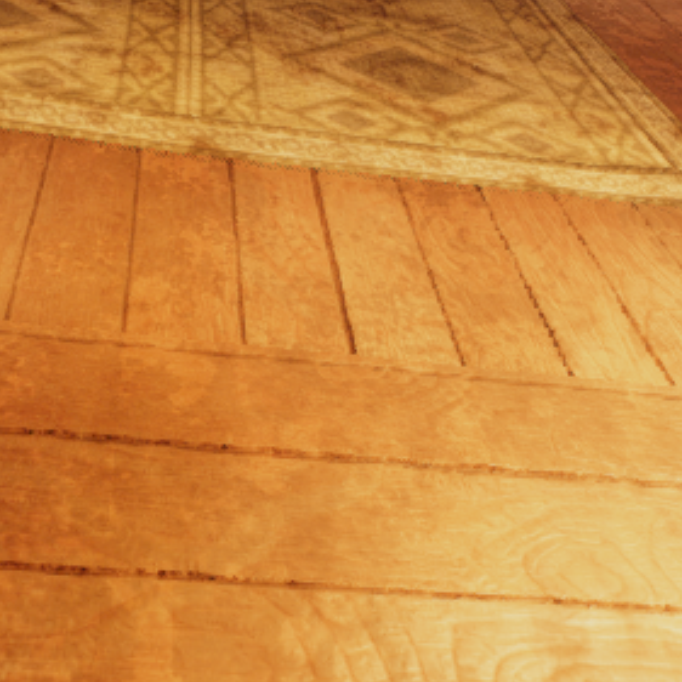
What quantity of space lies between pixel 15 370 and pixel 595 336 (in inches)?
52.0

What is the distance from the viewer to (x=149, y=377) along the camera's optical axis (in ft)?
4.90

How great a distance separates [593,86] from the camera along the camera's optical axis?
9.80 ft

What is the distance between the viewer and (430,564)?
141cm

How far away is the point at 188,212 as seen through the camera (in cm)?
188

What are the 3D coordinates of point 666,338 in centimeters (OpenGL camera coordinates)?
(75, 3, -204)

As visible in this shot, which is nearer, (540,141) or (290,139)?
(290,139)

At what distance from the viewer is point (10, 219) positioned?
66.4 inches

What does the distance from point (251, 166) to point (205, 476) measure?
102 cm

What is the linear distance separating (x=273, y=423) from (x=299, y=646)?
0.41 m

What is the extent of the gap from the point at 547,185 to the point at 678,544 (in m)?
1.13

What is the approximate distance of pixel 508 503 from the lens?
1545 mm

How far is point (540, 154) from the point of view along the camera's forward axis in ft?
8.19

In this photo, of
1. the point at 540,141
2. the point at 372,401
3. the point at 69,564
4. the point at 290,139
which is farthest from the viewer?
the point at 540,141

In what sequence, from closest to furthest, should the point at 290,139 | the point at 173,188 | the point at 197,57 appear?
the point at 173,188
the point at 290,139
the point at 197,57

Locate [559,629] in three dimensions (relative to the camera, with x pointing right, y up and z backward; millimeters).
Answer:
(329, -444, -1398)

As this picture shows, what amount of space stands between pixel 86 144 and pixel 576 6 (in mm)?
2768

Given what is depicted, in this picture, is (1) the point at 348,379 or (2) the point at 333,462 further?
(1) the point at 348,379

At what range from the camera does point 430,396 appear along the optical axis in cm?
168

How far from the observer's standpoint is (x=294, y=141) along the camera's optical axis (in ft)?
7.17

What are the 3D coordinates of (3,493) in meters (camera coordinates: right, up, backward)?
(-0.55, -0.25, -1.24)

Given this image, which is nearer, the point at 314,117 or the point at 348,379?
the point at 348,379

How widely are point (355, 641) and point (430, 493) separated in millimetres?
327
